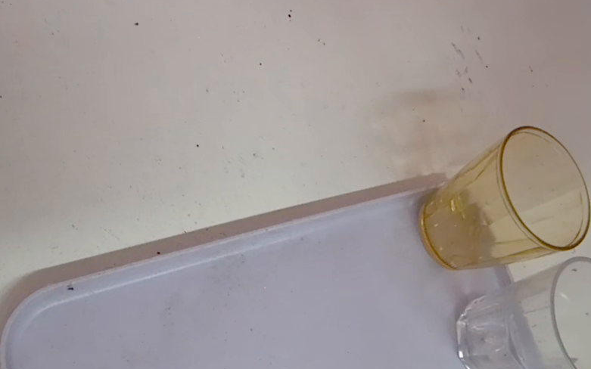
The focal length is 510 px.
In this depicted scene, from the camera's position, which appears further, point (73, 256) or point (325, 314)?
point (325, 314)

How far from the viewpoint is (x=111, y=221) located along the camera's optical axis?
30.5 centimetres

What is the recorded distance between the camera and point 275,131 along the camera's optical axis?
1.281ft

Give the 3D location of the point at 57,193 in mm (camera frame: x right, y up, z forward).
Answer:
(-144, -6, 295)

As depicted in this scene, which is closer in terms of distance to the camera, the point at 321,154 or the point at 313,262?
the point at 313,262

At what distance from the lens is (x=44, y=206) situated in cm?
28.8

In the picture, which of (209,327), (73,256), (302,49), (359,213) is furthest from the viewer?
(302,49)

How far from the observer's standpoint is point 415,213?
0.425 m

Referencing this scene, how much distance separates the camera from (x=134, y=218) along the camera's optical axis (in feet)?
1.025

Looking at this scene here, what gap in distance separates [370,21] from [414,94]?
72 millimetres

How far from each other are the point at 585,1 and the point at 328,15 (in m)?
0.394

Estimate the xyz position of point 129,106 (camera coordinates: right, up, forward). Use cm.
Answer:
(-11.2, 4.7, 34.1)

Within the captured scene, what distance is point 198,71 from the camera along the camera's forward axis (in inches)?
14.87

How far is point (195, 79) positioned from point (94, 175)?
0.339 feet

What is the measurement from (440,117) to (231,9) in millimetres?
206

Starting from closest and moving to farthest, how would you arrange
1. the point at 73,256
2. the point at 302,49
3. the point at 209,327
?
the point at 73,256 → the point at 209,327 → the point at 302,49

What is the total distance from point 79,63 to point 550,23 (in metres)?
0.523

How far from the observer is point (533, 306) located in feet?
1.110

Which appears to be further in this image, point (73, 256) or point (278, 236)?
point (278, 236)

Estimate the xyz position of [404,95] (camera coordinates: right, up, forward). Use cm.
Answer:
(9.2, 6.9, 47.3)

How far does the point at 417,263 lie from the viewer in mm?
407

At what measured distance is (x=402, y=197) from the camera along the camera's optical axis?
42.0 centimetres

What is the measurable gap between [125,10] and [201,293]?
19.5cm
